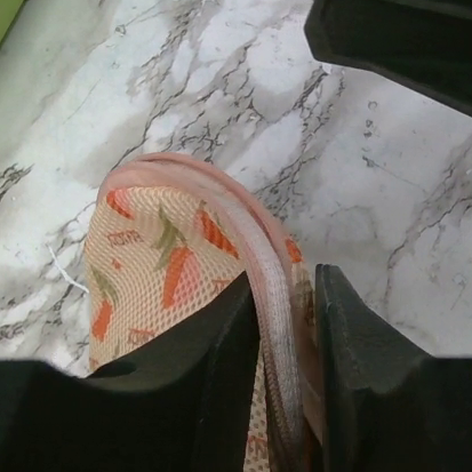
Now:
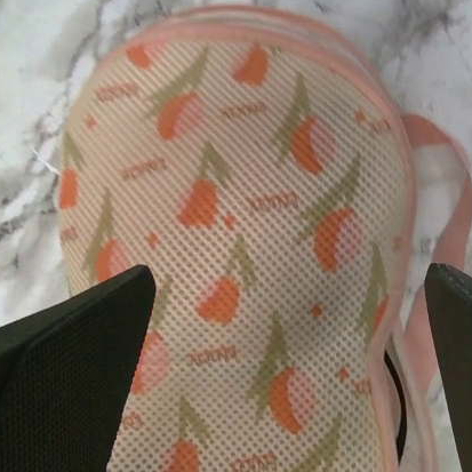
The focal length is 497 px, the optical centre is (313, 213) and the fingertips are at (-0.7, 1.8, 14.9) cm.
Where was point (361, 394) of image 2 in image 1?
out of view
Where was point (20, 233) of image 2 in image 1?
[19, 339]
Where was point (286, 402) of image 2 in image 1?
out of view
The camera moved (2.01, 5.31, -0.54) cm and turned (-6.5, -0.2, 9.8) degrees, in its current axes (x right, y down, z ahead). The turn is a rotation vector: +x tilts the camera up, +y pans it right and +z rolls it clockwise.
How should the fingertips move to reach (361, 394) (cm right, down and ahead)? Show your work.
Match in image 1: out of view, so can't triangulate
Estimated depth ≈ 22.2 cm
Right of the camera = (x − centre x) × depth / focal length = (361 − 313) × 22.2 / 497 = 2.1 cm
Down from the camera = (y − centre y) × depth / focal length = (394 − 213) × 22.2 / 497 = 8.1 cm
From the fingertips = (right, down, depth) − fingertips = (2.1, 8.1, 22.2) − (-0.7, 1.8, 14.9) = (2.8, 6.3, 7.3) cm
Is that point where the fingertips would close? no
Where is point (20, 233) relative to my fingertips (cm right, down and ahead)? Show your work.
Match in image 1: (19, 339)
Lens distortion: small
Without the rotation = (19, 339) rotated by (6.5, 0.2, -9.8) degrees = (49, 327)
Disparity in y = 327 − 233 = 94 px
Pixels from centre = 327 − 213 = 114 px
Depth = (focal length × move down − pixels from centre × move ahead) / disparity = (497 × 5.31 − 114 × (-0.54)) / 94 = (2639.07 − (-61.56)) / 94 = 2700.63 / 94 = 28.7 cm
Right of the camera ≈ -17.1 cm
Down from the camera ≈ 1.2 cm
From the fingertips = (right, down, depth) − fingertips = (-17.1, 1.2, 28.7) − (-0.7, 1.8, 14.9) = (-16.4, -0.6, 13.8) cm
Is that point where the fingertips would close? no
